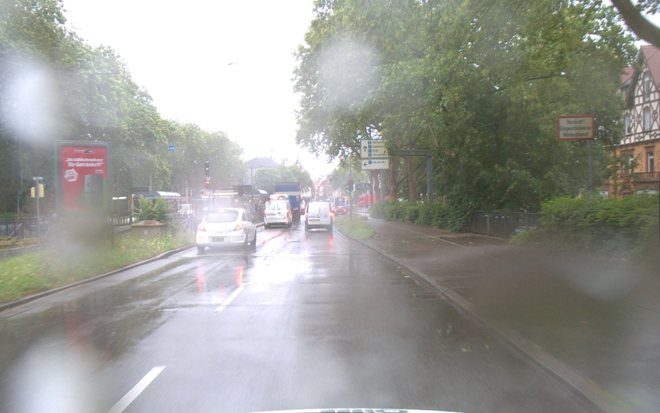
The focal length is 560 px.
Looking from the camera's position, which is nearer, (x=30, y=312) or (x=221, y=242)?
(x=30, y=312)

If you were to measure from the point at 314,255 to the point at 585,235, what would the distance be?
21212 mm

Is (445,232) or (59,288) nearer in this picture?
(59,288)

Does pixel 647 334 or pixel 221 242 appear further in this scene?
pixel 221 242

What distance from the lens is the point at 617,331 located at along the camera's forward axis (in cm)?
629

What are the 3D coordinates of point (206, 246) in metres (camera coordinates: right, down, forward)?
(-4.31, 1.36, 18.48)

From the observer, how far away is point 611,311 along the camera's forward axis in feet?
24.0

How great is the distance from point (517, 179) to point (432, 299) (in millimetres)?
14499

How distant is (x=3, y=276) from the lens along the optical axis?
9954mm

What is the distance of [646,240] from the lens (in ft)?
37.9

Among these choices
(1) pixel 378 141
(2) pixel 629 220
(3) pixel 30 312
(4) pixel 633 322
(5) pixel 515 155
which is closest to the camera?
(4) pixel 633 322

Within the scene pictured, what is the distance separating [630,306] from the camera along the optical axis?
25.3 feet

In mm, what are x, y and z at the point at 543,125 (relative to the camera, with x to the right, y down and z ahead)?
(8544, -3056, 22794)

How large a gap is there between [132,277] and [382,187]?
4715cm

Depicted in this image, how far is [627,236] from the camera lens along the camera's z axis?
12.8 m

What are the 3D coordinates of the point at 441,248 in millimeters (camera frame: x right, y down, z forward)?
(3378, 1363, 17587)

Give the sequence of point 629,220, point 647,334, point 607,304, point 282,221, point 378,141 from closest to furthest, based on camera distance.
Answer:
1. point 647,334
2. point 607,304
3. point 629,220
4. point 378,141
5. point 282,221

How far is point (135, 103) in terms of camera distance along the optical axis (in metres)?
70.2

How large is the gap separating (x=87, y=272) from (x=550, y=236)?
1305 centimetres

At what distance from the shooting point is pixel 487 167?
2524 cm

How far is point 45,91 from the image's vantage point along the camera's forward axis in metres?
41.3

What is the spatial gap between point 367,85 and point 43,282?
1705 centimetres

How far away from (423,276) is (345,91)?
13.8 m
